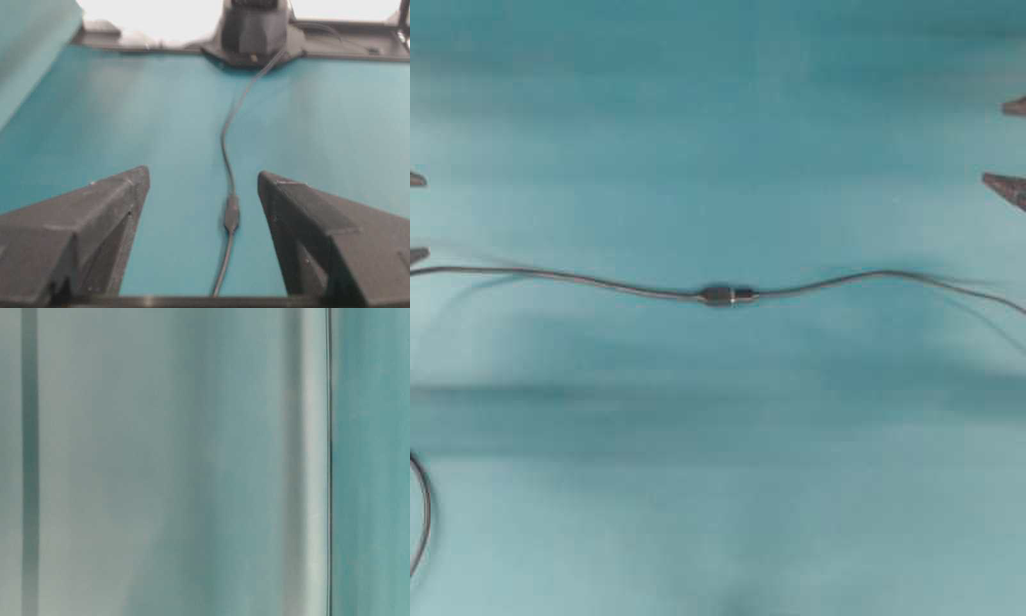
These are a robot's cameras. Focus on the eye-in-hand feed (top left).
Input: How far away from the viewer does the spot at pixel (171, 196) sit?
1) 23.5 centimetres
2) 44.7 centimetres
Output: 2)
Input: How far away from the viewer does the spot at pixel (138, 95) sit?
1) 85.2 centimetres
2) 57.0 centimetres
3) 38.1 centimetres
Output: 2)
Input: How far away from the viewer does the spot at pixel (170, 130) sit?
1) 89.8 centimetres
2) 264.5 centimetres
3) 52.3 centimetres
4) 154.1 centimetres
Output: 3)
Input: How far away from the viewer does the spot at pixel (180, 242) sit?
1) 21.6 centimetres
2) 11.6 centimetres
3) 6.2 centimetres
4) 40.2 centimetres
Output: 4)
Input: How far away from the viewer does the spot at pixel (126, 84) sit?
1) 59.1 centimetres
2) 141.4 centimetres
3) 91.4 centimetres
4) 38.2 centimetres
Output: 1)
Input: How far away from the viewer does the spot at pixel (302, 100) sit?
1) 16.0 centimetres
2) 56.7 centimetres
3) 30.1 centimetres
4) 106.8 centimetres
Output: 2)
